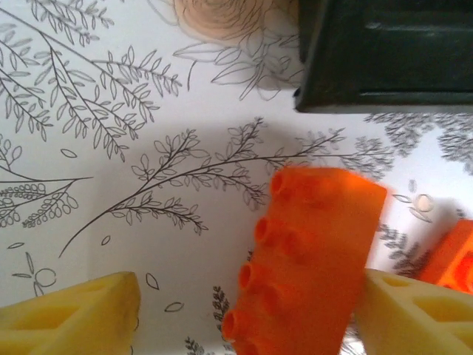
Question: Which way does the black plastic bin at x=384, y=52 travel if it's shoved inward, toward the photo's middle, right or left?
Answer: left

Question: To fix the centring error on the black plastic bin at x=384, y=52, should the camera be rotated right or left?
Answer: right

